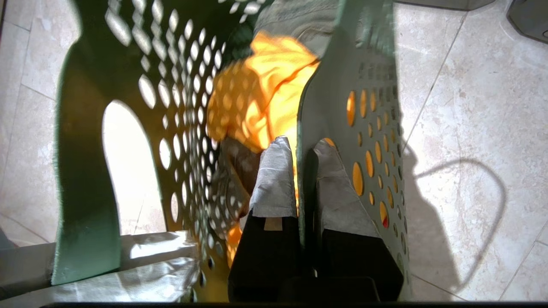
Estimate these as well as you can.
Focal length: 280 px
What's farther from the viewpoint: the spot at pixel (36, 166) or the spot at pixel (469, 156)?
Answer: spot at pixel (36, 166)
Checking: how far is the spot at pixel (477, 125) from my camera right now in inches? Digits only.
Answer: 26.1
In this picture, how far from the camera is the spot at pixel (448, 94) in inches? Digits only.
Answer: 27.2
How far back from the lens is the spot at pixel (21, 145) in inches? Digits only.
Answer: 45.3
